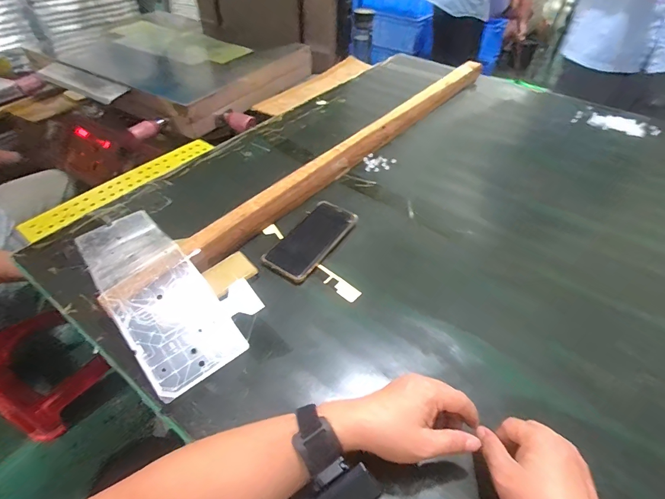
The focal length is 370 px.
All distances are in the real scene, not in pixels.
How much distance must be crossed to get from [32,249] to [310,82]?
85.7 centimetres

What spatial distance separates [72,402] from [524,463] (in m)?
1.215

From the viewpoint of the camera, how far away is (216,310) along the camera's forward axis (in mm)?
482

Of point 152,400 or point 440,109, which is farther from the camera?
point 440,109

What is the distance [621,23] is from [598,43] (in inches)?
2.54

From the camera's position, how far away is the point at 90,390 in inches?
42.74

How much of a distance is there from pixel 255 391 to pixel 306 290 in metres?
0.152

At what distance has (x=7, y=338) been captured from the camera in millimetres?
877

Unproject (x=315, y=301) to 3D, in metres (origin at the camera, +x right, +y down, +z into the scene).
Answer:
(-0.024, 0.071, 0.506)

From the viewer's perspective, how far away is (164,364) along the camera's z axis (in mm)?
430

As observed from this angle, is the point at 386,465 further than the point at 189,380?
No

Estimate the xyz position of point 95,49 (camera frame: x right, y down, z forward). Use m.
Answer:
(-1.089, -0.918, 1.684)

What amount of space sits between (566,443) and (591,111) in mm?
893

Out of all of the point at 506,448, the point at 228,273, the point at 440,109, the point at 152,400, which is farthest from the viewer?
the point at 440,109

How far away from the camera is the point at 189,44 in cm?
131.2

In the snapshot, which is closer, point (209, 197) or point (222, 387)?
point (222, 387)

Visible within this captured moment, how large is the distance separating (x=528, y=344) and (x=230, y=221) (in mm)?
451

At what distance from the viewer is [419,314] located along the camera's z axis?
0.509 m

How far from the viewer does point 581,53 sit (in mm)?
1083

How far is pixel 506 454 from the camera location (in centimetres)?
34.0

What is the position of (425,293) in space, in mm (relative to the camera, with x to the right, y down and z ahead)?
(134, 64, 530)

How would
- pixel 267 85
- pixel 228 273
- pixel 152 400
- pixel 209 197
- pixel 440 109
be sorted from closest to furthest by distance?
pixel 152 400 → pixel 228 273 → pixel 209 197 → pixel 440 109 → pixel 267 85

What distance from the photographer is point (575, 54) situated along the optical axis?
3.582 ft
